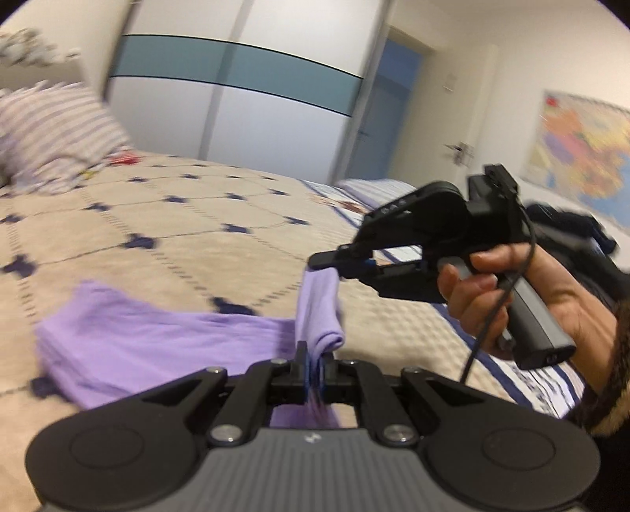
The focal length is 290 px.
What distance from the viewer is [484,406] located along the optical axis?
2.44 inches

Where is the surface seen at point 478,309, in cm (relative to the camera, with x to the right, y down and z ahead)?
(11.7, 2.3, 18.4)

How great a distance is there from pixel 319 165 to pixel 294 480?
2.029 meters

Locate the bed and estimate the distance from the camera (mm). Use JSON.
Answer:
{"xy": [197, 236], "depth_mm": 488}

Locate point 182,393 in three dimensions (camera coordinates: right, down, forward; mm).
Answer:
(-39, 35, 77)

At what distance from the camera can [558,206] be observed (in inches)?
51.14

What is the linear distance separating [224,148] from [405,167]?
1.710 meters

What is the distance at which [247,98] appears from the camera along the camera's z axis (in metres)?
1.577

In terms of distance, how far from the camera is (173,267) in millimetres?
370

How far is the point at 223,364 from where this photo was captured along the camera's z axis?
0.793 ft

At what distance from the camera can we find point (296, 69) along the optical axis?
1.555 meters

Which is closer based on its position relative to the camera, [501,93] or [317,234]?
[317,234]

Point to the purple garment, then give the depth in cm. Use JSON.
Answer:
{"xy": [165, 339], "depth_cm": 24.5}

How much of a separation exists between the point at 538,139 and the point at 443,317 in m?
1.874

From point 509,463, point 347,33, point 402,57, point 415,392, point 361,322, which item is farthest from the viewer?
point 402,57

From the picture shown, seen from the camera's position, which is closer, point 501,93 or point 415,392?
point 415,392

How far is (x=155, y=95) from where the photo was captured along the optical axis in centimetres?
140.4

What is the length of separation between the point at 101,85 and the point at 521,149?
9.392 feet

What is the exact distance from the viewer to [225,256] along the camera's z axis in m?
0.446
